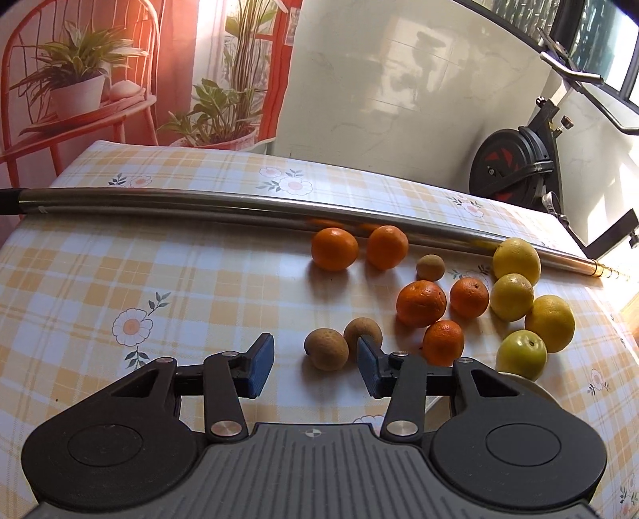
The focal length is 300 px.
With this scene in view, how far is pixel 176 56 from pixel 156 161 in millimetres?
511

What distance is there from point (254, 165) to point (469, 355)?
0.317 meters

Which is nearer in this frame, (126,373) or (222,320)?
(126,373)

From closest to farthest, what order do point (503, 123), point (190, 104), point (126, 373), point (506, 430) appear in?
point (506, 430) → point (126, 373) → point (190, 104) → point (503, 123)

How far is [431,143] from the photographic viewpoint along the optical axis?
1334 millimetres

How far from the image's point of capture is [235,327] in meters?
0.200

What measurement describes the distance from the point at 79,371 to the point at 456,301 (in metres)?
0.300

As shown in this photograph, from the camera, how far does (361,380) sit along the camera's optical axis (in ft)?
0.627

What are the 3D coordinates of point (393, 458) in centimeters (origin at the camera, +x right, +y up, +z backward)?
(1.6, -3.8, -5.0)

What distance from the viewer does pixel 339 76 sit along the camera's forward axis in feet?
3.525

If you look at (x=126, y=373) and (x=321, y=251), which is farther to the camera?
(x=321, y=251)

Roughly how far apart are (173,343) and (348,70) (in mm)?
1276

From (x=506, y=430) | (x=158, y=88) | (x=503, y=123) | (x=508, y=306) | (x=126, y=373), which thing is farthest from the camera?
(x=503, y=123)

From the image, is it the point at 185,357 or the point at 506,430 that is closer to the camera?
the point at 506,430

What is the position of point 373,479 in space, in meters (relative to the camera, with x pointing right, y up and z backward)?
(0.011, -0.039, -0.045)

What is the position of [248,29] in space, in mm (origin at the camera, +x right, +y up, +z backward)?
(-195, 715, -657)

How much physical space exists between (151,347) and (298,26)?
49.04 inches

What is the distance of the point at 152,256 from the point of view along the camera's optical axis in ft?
0.732

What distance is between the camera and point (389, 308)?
24.0 cm

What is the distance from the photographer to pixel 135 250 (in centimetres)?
22.4

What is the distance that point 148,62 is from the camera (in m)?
0.521

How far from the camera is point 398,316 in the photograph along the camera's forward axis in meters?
0.235

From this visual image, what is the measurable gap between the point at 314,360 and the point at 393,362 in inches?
3.42
